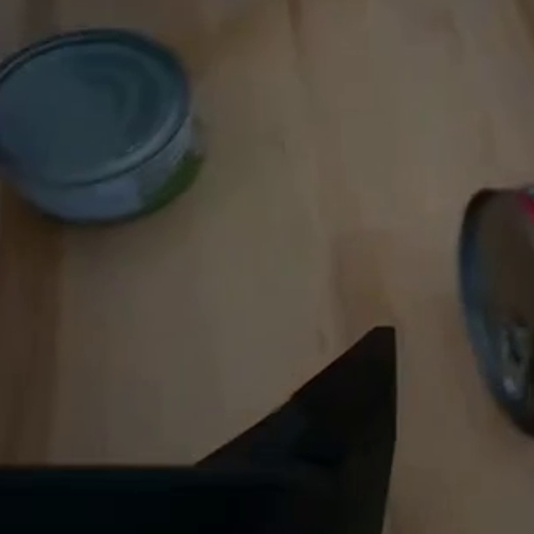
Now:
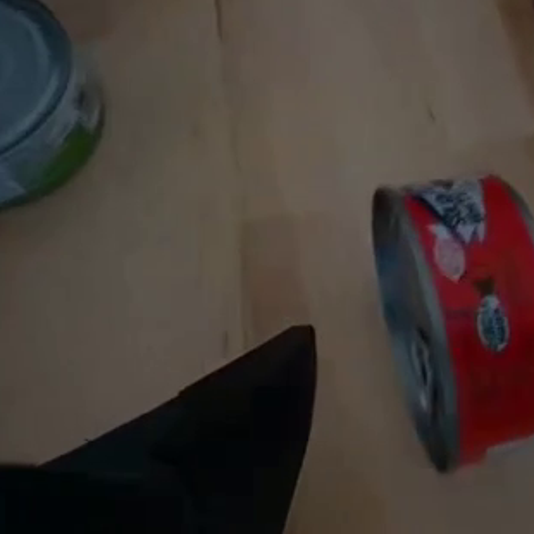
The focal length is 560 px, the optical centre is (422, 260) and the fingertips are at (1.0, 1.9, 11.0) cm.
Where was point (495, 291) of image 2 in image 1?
out of view
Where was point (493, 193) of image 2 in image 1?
out of view
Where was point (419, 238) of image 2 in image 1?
[532, 223]
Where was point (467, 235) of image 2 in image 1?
out of view
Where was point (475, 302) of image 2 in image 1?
out of view
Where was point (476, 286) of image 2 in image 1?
out of view
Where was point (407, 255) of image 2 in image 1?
[513, 242]
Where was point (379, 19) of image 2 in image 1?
[439, 65]
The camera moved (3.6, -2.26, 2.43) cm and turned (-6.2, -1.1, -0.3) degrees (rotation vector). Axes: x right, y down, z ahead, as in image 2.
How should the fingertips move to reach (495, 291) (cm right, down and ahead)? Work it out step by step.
Match in image 1: out of view, so can't triangulate
Depth by eye ~ 13.1 cm
Right of the camera = (x - centre x) * depth / focal length = (495 - 422) * 13.1 / 560 = 1.7 cm
Down from the camera = (y - centre y) * depth / focal length = (291 - 260) * 13.1 / 560 = 0.7 cm
Offset = (right, down, depth) - fingertips = (1.7, 0.7, 13.1) - (1.0, 1.9, 11.0) = (0.7, -1.2, 2.1) cm
Would closing now pinch that exact spot? no
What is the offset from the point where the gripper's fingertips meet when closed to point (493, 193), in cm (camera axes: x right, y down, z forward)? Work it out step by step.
Match in image 1: out of view, so can't triangulate
Depth by eye ~ 14.6 cm
Right of the camera = (x - centre x) * depth / focal length = (493 - 422) * 14.6 / 560 = 1.9 cm
Down from the camera = (y - centre y) * depth / focal length = (193 - 260) * 14.6 / 560 = -1.7 cm
Offset = (right, down, depth) - fingertips = (1.9, -1.7, 14.6) - (1.0, 1.9, 11.0) = (0.9, -3.6, 3.6) cm
Would closing now pinch that exact spot? no
